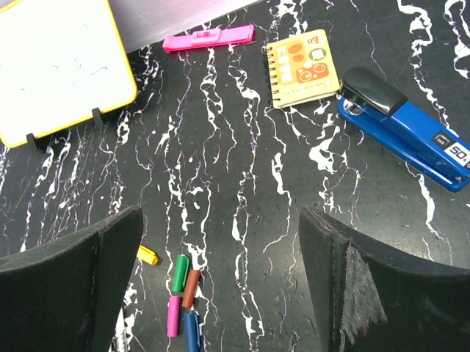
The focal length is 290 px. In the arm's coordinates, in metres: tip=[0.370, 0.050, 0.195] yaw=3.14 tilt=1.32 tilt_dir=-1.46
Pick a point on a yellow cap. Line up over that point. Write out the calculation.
Yellow cap: pixel (145, 254)
Where the gripper would land: (292, 259)
Error right in the picture ≈ -0.180 m
Error up in the picture ≈ 0.016 m
Picture right, in the arm's axes = (cos(yaw), sin(yaw)) = (cos(3.14), sin(3.14)) = (-1.000, 0.002)
Picture up, in the arm's axes = (-sin(yaw), cos(yaw)) = (-0.002, -1.000)
Move = error right · picture right + error up · picture up = -0.180 · (-1.000, 0.002) + 0.016 · (-0.002, -1.000) = (0.180, -0.016) m
Target = tip + move = (0.370, 0.050) + (0.180, -0.016) = (0.550, 0.034) m
Distance to move = √(0.180² + (-0.016)²) = 0.181 m
Lined up to begin with (within 0.02 m)? 0.181 ≥ 0.02, so no
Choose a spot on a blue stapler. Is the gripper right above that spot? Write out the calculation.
Blue stapler: pixel (372, 105)
Where the gripper would land: (292, 259)
Error right in the picture ≈ 0.101 m
Error up in the picture ≈ 0.127 m
Picture right, in the arm's axes = (cos(yaw), sin(yaw)) = (cos(3.14), sin(3.14)) = (-1.000, 0.002)
Picture up, in the arm's axes = (-sin(yaw), cos(yaw)) = (-0.002, -1.000)
Move = error right · picture right + error up · picture up = 0.101 · (-1.000, 0.002) + 0.127 · (-0.002, -1.000) = (-0.101, -0.127) m
Target = tip + move = (0.370, 0.050) + (-0.101, -0.127) = (0.269, -0.077) m
Distance to move = √((-0.101)² + (-0.127)²) = 0.162 m
Lined up (within 0.02 m)? 0.162 ≥ 0.02, so no
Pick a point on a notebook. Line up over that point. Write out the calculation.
Notebook: pixel (302, 72)
Where the gripper would land: (292, 259)
Error right in the picture ≈ 0.039 m
Error up in the picture ≈ 0.224 m
Picture right, in the arm's axes = (cos(yaw), sin(yaw)) = (cos(3.14), sin(3.14)) = (-1.000, 0.002)
Picture up, in the arm's axes = (-sin(yaw), cos(yaw)) = (-0.002, -1.000)
Move = error right · picture right + error up · picture up = 0.039 · (-1.000, 0.002) + 0.224 · (-0.002, -1.000) = (-0.039, -0.224) m
Target = tip + move = (0.370, 0.050) + (-0.039, -0.224) = (0.331, -0.174) m
Distance to move = √((-0.039)² + (-0.224)²) = 0.227 m
Lined up to begin with (within 0.02 m)? 0.227 ≥ 0.02, so no
